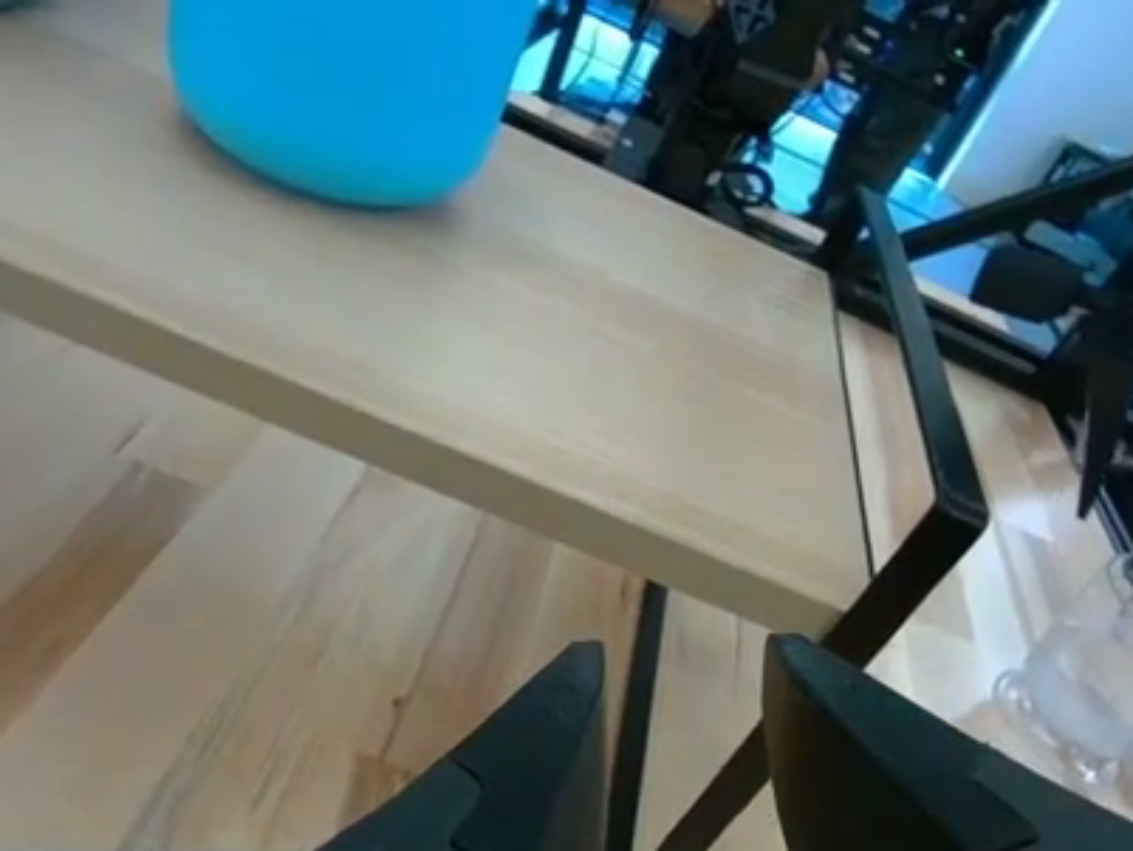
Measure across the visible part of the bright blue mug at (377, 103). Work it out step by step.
Actual size ~ 7.9 cm
Edges: (182, 103), (501, 103)
Size in the image = 501 - 182 = 319 px
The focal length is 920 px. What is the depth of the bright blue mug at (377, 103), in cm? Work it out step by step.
Distance = focal length * actual size / size in the image = 920 * 7.9 / 319 = 22.8 cm
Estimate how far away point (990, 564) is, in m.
0.54
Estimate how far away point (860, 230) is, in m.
0.32
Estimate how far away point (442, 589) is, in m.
0.36
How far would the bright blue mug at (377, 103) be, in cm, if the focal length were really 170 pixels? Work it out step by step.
Distance = focal length * actual size / size in the image = 170 * 7.9 / 319 = 4.2 cm
